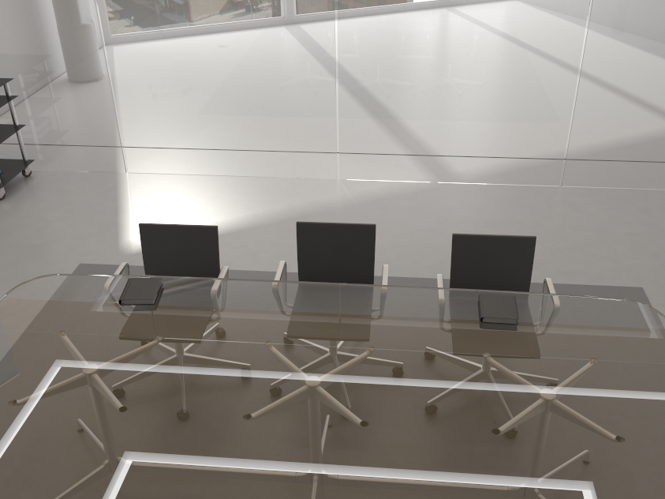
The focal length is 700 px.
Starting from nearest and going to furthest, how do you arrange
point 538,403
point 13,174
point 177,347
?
point 538,403
point 177,347
point 13,174

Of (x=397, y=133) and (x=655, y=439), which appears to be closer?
(x=655, y=439)

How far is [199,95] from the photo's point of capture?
578 cm

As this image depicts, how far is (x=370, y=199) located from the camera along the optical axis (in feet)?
18.7

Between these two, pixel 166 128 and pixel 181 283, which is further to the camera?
pixel 166 128

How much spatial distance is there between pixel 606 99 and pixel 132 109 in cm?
385

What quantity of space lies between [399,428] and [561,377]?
2.30 feet

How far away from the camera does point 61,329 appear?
9.99ft

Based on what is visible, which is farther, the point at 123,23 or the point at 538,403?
the point at 123,23

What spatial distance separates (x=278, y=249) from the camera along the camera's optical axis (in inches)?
198

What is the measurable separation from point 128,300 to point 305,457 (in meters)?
1.25

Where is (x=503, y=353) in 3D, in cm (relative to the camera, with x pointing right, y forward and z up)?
(70, 285, -42)

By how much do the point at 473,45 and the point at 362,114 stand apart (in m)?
1.02

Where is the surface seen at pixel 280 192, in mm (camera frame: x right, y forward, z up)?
(-433, 5840, 476)

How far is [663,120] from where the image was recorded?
547cm

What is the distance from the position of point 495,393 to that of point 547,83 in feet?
11.5

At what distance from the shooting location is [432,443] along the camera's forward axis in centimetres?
243

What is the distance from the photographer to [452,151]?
5798 millimetres

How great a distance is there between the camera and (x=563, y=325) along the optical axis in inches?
118

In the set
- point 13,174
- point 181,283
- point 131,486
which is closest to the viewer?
point 131,486

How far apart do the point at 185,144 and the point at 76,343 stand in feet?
10.9

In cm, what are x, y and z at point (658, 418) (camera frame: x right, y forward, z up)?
(118, 251, -61)

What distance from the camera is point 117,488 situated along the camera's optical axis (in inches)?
90.3
